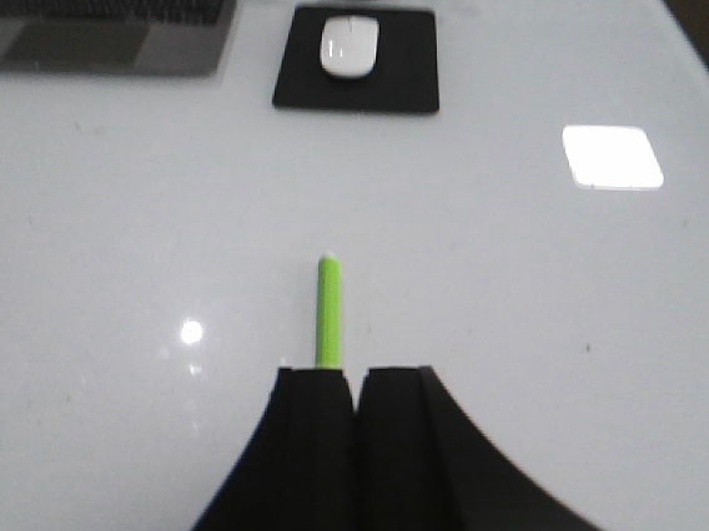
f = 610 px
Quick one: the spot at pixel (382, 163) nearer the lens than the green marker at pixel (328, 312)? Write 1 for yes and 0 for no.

0

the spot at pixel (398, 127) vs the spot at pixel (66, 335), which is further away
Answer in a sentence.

From the camera's viewpoint, the farther of the spot at pixel (398, 127) and the spot at pixel (66, 335) is the spot at pixel (398, 127).

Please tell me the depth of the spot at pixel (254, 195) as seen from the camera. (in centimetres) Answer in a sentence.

The spot at pixel (254, 195) has a depth from the camera of 51.1 centimetres.

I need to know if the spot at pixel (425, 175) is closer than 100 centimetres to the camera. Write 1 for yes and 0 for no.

1

